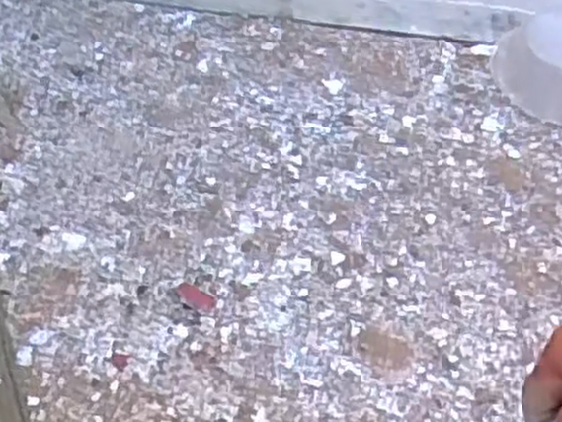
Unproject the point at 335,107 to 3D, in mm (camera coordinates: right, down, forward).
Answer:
(117, -223, 1668)

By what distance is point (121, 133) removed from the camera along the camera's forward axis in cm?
161.7

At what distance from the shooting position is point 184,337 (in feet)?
4.280

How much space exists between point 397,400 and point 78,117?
2.831ft

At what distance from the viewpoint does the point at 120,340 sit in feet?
4.306

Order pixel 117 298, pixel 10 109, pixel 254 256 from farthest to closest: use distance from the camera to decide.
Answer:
pixel 10 109 > pixel 254 256 > pixel 117 298

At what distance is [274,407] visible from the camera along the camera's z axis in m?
1.186

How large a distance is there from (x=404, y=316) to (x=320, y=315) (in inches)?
5.74

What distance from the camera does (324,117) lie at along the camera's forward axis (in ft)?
5.420

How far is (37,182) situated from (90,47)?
0.386 m

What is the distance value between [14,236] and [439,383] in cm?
78.2

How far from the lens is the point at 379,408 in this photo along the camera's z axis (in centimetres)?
127.0

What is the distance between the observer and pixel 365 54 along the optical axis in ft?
5.807

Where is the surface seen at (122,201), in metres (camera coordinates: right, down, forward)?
(-0.301, -0.021, 1.546)

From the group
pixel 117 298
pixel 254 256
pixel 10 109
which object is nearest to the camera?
pixel 117 298

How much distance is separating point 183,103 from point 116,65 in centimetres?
18.7

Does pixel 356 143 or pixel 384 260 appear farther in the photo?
pixel 356 143

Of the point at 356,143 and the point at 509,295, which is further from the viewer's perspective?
the point at 356,143

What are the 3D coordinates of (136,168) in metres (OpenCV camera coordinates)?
(-0.284, -0.086, 1.589)

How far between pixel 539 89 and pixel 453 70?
196mm

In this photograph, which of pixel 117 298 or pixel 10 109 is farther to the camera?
pixel 10 109

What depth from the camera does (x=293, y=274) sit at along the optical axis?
1432 millimetres

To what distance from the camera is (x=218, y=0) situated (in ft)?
6.096
